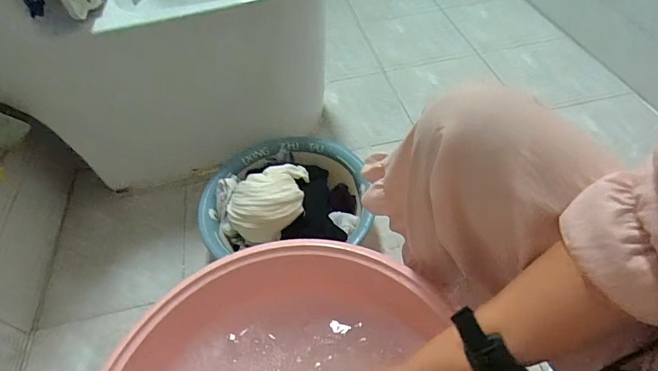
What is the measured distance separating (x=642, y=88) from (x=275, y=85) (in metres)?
1.08

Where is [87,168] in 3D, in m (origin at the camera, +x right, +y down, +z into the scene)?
(-0.555, -0.040, 0.923)

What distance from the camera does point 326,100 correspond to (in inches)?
47.24

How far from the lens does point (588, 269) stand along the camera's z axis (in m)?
0.31

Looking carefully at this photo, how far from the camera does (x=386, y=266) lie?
52.6 cm

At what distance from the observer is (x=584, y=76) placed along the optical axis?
117.5 cm

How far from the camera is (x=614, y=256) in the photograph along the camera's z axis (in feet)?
0.97

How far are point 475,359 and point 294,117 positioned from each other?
90.2cm

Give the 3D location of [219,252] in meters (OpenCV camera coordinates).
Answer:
(-0.201, 0.122, 0.738)

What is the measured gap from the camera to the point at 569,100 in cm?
115.5

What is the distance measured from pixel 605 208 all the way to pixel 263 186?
0.53m

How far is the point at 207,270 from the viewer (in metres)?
0.53

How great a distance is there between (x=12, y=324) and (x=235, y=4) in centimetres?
74.0

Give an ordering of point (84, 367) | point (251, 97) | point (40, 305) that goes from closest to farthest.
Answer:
point (84, 367)
point (40, 305)
point (251, 97)

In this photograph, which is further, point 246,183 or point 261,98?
point 261,98

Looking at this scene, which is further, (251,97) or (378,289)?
(251,97)

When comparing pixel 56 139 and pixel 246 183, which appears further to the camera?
pixel 56 139

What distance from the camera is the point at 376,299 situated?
598 mm

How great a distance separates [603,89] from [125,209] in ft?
4.34

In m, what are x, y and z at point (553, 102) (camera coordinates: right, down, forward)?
(0.654, -0.241, 1.167)

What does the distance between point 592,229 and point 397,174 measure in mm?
233

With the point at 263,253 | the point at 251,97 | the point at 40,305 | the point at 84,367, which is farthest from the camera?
the point at 251,97

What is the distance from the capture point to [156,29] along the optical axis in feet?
2.73
